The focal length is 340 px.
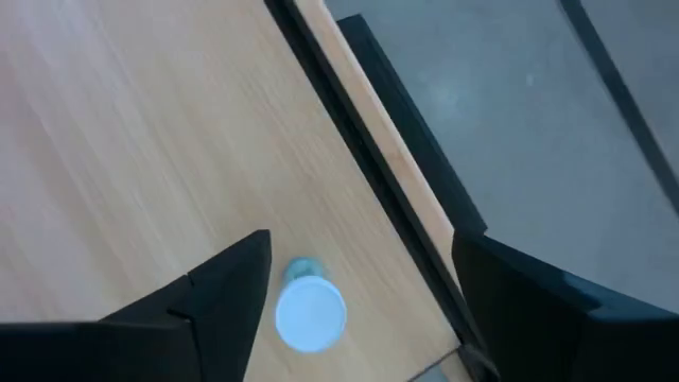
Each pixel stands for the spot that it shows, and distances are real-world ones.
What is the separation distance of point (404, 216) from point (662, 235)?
141.7cm

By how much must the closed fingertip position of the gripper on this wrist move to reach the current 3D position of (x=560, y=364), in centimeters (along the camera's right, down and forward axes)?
(3.3, 1.5, -4.3)

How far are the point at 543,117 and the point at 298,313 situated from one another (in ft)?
4.075

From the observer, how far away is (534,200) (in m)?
1.107

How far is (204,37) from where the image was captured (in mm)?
182

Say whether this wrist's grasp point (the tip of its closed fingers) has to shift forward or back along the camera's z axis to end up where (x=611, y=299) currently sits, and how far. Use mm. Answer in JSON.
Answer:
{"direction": "back", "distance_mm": 45}

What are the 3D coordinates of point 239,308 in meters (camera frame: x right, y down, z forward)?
(-0.022, 0.026, 0.077)

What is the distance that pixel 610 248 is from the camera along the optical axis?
1136 millimetres

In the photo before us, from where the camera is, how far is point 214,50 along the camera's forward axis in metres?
0.182

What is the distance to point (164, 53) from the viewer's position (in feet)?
0.588

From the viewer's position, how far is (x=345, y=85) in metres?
0.223

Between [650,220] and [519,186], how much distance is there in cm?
49.3

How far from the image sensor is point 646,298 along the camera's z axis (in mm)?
1143

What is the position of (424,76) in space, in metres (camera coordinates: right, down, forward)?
(0.271, -0.352, 1.061)

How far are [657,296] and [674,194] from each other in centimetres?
35.1

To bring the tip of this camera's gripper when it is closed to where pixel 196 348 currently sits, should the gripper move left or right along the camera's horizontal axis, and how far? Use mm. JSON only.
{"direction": "left", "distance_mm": 35}

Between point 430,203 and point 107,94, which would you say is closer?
point 107,94

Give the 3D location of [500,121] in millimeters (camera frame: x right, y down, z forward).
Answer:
(521, -222, 1095)

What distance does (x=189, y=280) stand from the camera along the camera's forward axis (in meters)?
0.070

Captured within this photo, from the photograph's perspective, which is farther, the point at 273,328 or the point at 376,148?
the point at 376,148

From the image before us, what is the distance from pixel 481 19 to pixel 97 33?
1185 millimetres

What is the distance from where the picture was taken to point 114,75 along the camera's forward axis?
176 millimetres

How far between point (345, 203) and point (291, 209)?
0.097 feet

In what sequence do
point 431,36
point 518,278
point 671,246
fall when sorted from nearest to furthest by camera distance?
1. point 518,278
2. point 431,36
3. point 671,246

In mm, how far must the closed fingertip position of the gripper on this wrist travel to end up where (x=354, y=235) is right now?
80

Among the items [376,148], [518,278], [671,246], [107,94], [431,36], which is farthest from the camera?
[671,246]
